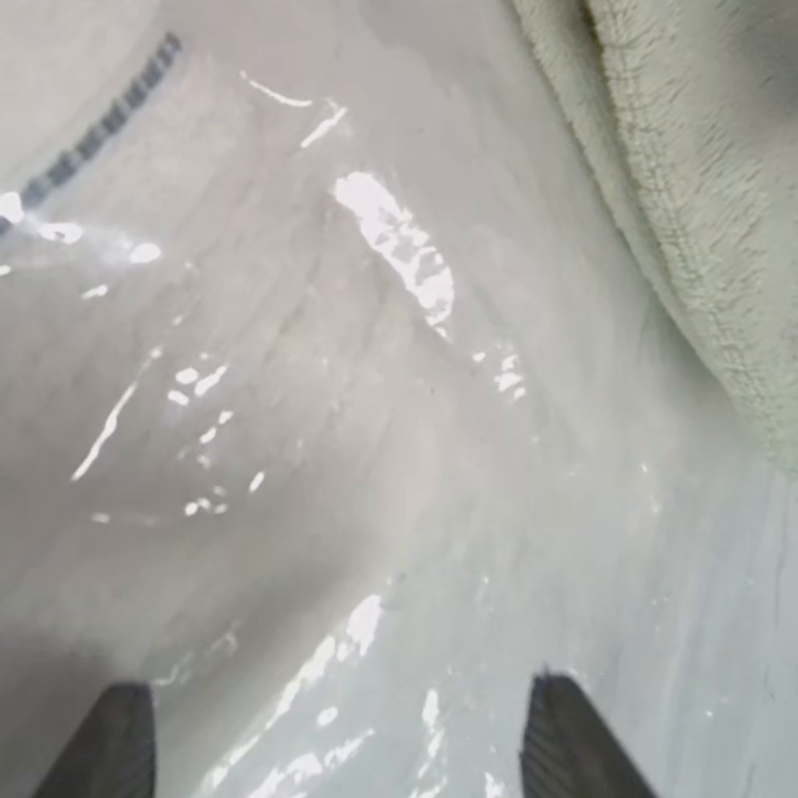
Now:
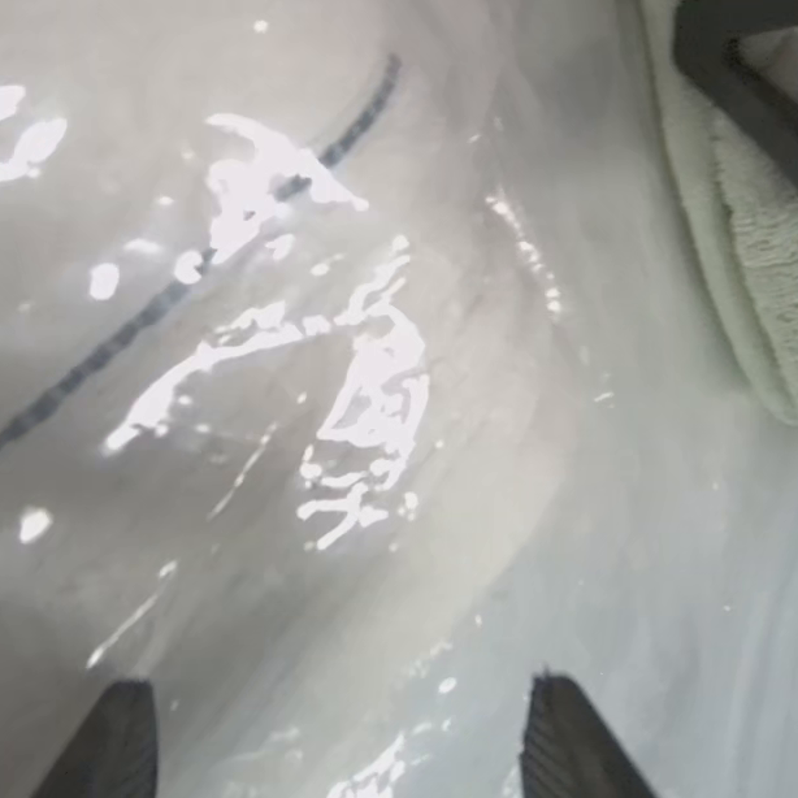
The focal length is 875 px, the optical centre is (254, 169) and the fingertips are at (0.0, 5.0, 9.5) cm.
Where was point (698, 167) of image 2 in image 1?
[608, 149]
